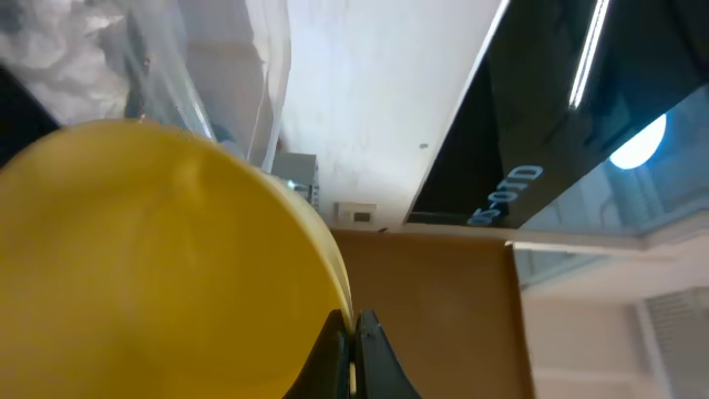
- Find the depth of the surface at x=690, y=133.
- 865 millimetres
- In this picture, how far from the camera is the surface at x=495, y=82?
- 701 millimetres
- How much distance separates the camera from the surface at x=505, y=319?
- 1362 millimetres
